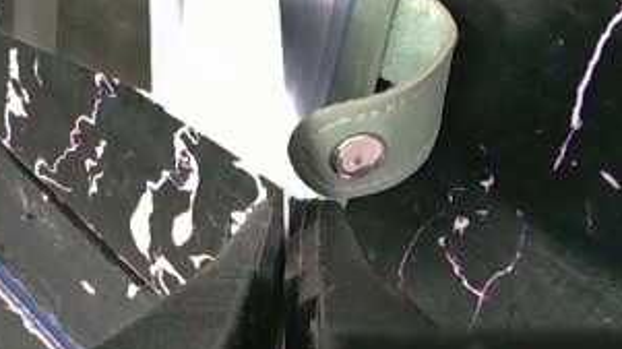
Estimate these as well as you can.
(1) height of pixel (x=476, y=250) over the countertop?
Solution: Roughly 0.0 centimeters
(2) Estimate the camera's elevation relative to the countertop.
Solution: Roughly 13.1 centimeters
